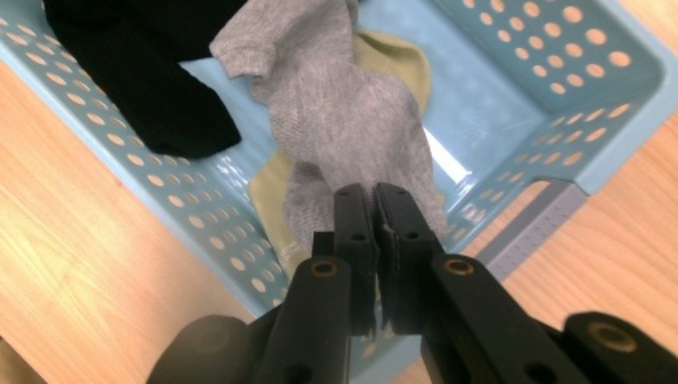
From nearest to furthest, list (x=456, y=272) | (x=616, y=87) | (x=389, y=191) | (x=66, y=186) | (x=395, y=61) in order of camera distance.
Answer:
(x=456, y=272), (x=389, y=191), (x=616, y=87), (x=395, y=61), (x=66, y=186)

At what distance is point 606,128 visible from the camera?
0.518ft

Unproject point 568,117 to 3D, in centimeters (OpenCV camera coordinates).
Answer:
(13.3, -4.3, 20.0)

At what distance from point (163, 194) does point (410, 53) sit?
0.164 m

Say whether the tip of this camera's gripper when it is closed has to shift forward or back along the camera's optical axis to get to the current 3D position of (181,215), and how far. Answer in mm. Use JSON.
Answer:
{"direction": "forward", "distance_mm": 58}

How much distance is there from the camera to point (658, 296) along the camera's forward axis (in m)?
0.230

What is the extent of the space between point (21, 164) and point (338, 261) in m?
0.300

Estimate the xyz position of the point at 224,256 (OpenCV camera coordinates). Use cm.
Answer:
(-5.6, 3.2, 17.2)

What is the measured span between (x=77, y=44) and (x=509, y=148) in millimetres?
283

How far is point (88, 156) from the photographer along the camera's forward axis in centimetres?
25.2

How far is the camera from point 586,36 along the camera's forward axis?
0.164 metres

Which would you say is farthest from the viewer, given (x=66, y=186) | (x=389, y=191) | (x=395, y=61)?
(x=66, y=186)

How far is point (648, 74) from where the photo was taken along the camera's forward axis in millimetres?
153

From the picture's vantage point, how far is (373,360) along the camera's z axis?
0.161 meters

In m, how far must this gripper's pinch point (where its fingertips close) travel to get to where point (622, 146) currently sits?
0.122

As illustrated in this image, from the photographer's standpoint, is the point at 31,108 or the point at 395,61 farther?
the point at 31,108

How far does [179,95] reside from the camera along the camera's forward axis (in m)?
0.226

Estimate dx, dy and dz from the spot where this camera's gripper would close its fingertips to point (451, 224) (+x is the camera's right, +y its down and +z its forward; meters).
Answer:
(0.062, 0.014, 0.105)

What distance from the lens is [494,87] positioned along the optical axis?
0.750 ft

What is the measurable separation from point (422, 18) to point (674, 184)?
197 mm

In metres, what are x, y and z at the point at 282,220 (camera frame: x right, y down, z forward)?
(-0.035, 0.018, 0.220)

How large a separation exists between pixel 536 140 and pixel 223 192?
0.203 m

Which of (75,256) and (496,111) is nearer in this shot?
(496,111)

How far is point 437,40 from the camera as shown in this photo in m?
0.230

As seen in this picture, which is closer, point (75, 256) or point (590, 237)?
point (590, 237)

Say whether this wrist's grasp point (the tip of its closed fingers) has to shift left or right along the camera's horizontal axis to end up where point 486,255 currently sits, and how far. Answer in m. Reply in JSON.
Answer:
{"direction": "right", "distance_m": 0.059}
